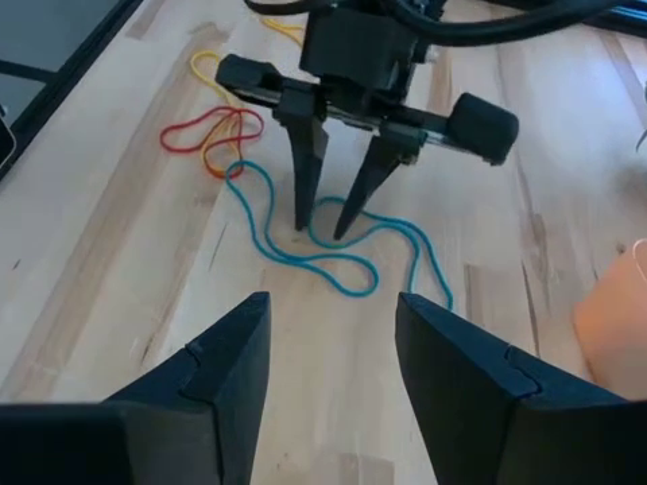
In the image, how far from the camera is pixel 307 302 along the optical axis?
0.884 ft

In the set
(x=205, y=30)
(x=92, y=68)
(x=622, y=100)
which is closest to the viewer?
(x=92, y=68)

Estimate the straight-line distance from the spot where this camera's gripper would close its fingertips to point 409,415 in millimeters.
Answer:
159

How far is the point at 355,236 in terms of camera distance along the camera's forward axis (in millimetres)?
305

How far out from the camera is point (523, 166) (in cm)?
38.1

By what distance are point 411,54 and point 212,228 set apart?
159mm

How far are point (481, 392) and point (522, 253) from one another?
282 millimetres

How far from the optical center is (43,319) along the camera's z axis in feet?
0.760

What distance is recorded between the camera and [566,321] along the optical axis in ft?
0.977

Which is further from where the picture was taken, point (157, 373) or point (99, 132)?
point (99, 132)

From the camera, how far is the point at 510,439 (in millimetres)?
63

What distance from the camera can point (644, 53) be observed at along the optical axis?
1.778 ft

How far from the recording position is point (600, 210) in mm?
366

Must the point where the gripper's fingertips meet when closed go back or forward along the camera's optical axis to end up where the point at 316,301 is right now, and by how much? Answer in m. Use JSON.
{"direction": "forward", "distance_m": 0.161}

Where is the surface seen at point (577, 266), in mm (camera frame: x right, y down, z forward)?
(184, 17, 328)

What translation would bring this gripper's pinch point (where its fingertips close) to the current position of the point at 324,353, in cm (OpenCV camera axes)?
(-0.4, 4.6, 14.3)

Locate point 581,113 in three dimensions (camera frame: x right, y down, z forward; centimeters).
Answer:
(25.4, -12.7, 44.3)

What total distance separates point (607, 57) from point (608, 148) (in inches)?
7.01

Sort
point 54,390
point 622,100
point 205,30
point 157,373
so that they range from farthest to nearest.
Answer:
point 622,100, point 205,30, point 54,390, point 157,373

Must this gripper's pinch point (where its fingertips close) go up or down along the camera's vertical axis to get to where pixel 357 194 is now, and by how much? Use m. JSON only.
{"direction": "up", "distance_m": 0.049}

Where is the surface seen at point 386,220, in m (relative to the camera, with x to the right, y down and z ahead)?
(0.044, -0.016, 0.318)

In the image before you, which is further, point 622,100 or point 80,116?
point 622,100

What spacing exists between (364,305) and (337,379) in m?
0.051

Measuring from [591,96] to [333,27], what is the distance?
364mm

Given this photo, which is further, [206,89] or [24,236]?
[206,89]

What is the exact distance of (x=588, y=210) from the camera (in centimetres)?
36.3

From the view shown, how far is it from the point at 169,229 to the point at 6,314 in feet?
0.331
